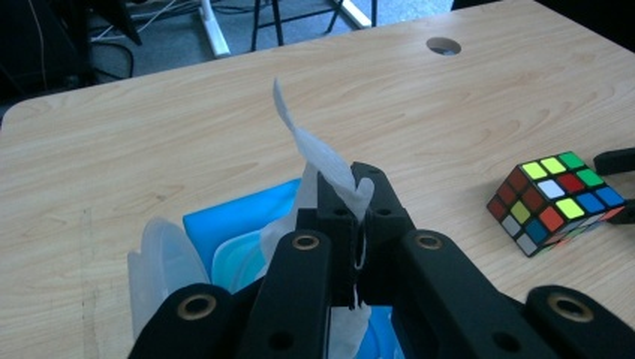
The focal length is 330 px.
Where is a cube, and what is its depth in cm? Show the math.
Position in the image: (554, 199)
Endpoints: (521, 163), (580, 233)
Size in the image = sqrt((580 - 521)^2 + (233 - 163)^2) = 92 px
Real size: about 6.9 cm
Distance = focal length * real size / size in the image = 330 * 6.9 / 92 = 24.8 cm
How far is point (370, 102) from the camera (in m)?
0.385
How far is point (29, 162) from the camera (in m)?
0.318
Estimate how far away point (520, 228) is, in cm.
26.3
